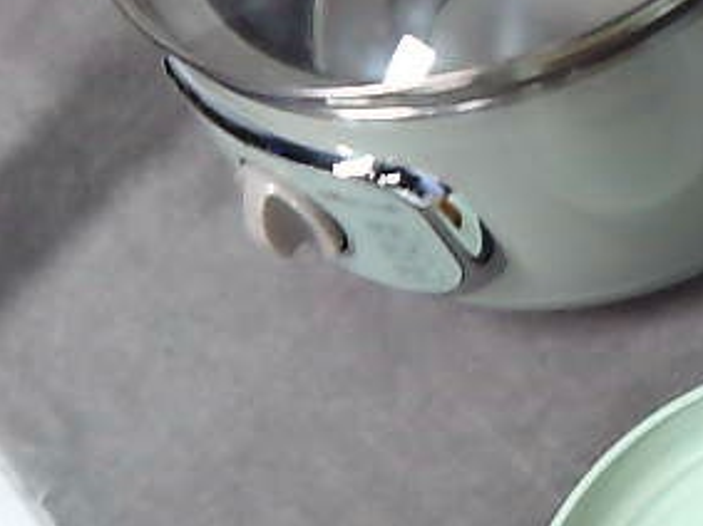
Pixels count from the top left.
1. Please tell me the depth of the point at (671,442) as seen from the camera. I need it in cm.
It's roughly 32.9 cm from the lens.
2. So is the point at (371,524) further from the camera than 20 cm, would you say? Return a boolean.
true
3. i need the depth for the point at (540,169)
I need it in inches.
Estimated at 11.7 in.
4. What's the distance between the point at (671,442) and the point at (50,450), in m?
Estimated: 0.252 m.
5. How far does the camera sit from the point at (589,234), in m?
I'd say 0.320 m.
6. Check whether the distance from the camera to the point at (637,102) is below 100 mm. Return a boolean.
false
